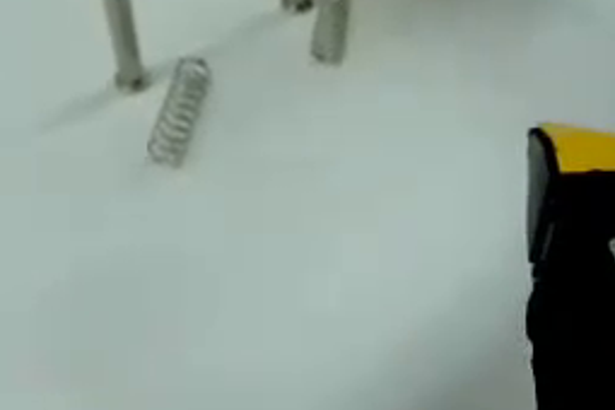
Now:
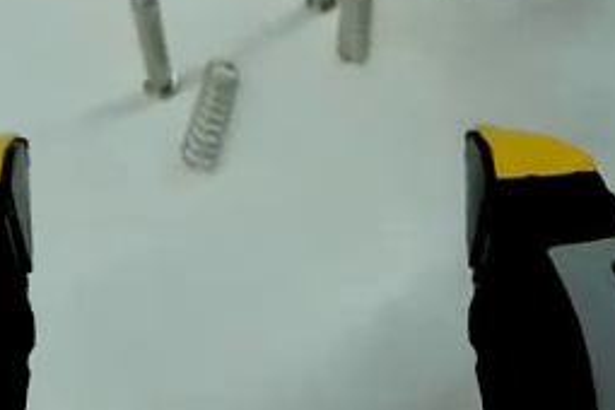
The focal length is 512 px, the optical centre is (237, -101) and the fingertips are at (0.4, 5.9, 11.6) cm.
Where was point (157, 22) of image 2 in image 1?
[129, 15]
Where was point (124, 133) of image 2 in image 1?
[91, 127]
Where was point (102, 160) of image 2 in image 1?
[68, 154]
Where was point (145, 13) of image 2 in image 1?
[117, 5]
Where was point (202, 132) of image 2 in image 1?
[170, 128]
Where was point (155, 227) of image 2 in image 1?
[119, 223]
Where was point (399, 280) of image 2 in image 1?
[374, 282]
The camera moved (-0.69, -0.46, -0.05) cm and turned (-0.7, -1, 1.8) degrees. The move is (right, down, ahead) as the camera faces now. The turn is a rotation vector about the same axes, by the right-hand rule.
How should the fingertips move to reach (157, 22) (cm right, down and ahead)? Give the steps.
In image 1: (129, 15)
Lens distortion: too large to triangulate
Depth: about 20.4 cm
Right of the camera: about -3.3 cm
Down from the camera: about 5.1 cm
Offset = (right, down, depth) - fingertips = (-3.3, 5.1, 20.4) - (0.4, 5.9, 11.6) = (-3.7, -0.8, 8.8) cm
Between the fingers? no
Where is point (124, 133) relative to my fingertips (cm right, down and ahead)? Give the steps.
In image 1: (91, 127)
Lens distortion: too large to triangulate
Depth: about 20.4 cm
Right of the camera: about -5.0 cm
Down from the camera: about 10.3 cm
Offset = (right, down, depth) - fingertips = (-5.0, 10.3, 20.4) - (0.4, 5.9, 11.6) = (-5.4, 4.4, 8.8) cm
Between the fingers? no
